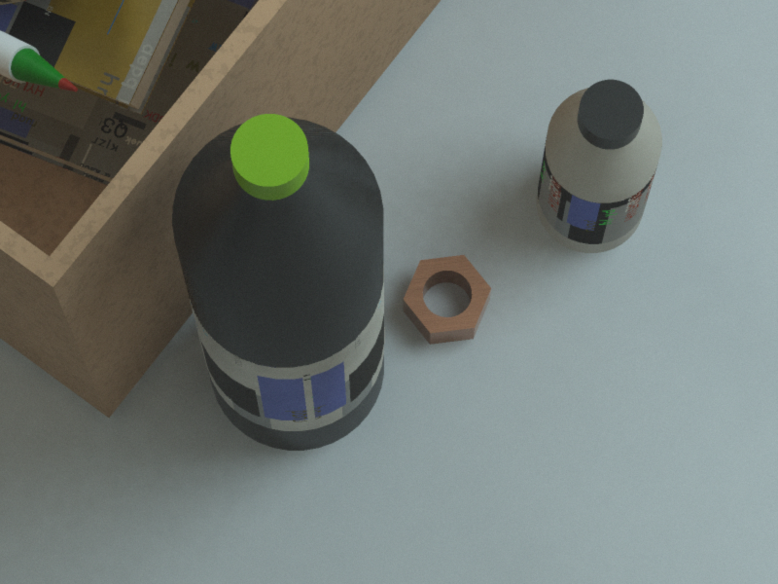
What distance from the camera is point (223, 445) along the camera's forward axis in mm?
1260

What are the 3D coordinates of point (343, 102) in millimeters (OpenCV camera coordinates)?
(-23, -96, 1282)

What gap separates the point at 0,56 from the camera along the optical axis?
45.68 inches

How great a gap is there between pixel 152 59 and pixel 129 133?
3.59 inches

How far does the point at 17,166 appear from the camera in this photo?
1.297 metres

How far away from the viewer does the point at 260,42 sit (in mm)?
1093

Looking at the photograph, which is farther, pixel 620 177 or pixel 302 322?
pixel 620 177

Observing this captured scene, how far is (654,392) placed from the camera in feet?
4.160

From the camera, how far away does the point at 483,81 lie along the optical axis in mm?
1317

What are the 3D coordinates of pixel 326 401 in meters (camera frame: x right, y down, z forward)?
(-0.029, 0.051, 1.180)

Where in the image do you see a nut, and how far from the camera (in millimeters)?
(456, 275), 1271 millimeters

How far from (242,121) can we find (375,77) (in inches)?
6.99

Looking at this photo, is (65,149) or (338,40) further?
(65,149)

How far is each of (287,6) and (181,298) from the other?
201mm

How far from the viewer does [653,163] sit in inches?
47.42

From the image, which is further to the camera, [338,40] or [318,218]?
[338,40]

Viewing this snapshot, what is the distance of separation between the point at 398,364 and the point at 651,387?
0.418ft

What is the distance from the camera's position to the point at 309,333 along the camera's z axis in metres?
1.066
